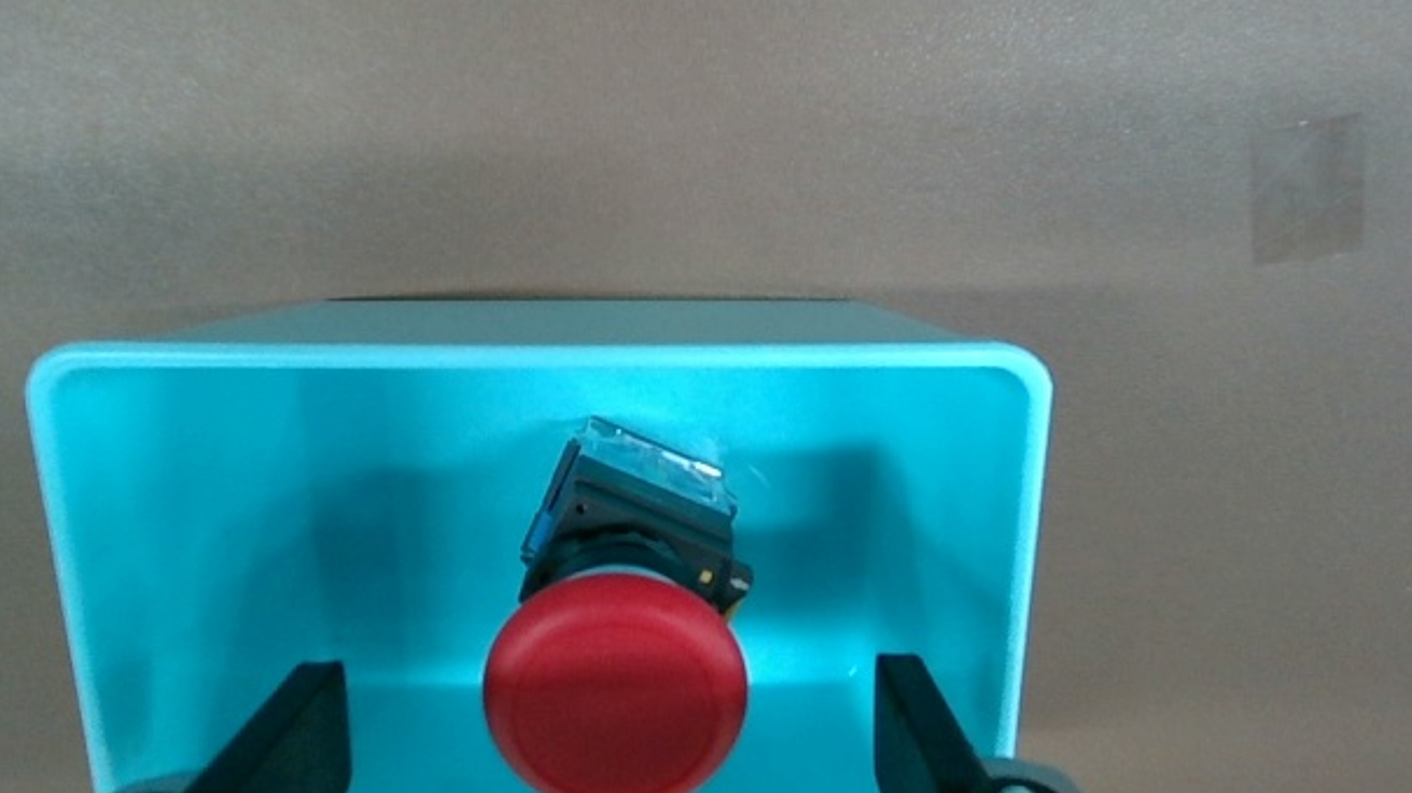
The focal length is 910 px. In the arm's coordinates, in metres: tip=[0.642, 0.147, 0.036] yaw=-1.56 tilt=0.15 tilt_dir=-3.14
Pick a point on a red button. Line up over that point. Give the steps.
Red button: at (614, 679)
Where the gripper would land: (615, 680)
Error right in the image ≈ 0.003 m
Error up in the image ≈ 0.024 m
Image right, in the arm's axes = (cos(yaw), sin(yaw)) = (cos(-1.56), sin(-1.56)) = (0.011, -1.000)
Image up, in the arm's axes = (-sin(yaw), cos(yaw)) = (1.000, 0.011)
Move = error right × image right + error up × image up = 0.003 × (0.011, -1.000) + 0.024 × (1.000, 0.011) = (0.024, -0.003) m
New position = tip + move = (0.642, 0.147) + (0.024, -0.003) = (0.666, 0.144) m
Length of the move = √(0.024² + (-0.003)²) = 0.024 m
Already lined up (within 0.02 m)? 0.024 ≥ 0.02, so no
